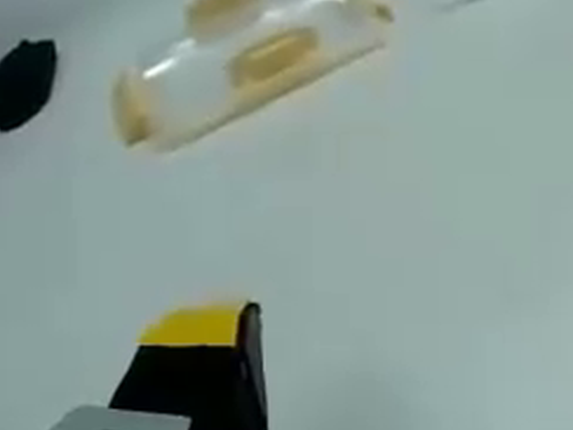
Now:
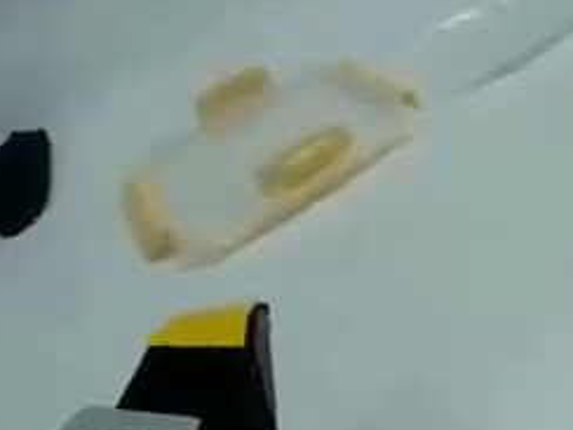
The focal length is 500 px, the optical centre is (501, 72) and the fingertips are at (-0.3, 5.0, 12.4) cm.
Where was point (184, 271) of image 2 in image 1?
[158, 152]
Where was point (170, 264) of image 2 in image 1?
[145, 146]
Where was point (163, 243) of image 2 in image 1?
[140, 127]
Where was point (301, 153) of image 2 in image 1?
[268, 48]
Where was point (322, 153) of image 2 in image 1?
[289, 50]
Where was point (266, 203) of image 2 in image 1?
[236, 92]
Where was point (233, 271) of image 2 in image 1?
[203, 154]
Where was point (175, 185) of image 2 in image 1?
[159, 79]
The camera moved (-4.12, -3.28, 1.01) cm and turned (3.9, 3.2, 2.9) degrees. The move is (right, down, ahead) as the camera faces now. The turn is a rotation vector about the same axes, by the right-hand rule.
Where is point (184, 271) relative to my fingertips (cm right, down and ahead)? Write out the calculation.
In image 1: (158, 152)
Lens distortion: too large to triangulate
Depth ≈ 20.6 cm
Right of the camera ≈ -16.5 cm
Down from the camera ≈ 10.4 cm
Offset = (right, down, depth) − fingertips = (-16.5, 10.4, 20.6) − (-0.3, 5.0, 12.4) = (-16.2, 5.4, 8.2) cm
Between the fingers? no
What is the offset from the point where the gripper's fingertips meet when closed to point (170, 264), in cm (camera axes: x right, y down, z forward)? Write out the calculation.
In image 1: (145, 146)
Lens distortion: too large to triangulate
Depth ≈ 20.8 cm
Right of the camera ≈ -17.6 cm
Down from the camera ≈ 10.2 cm
Offset = (right, down, depth) − fingertips = (-17.6, 10.2, 20.8) − (-0.3, 5.0, 12.4) = (-17.3, 5.2, 8.4) cm
Between the fingers? no
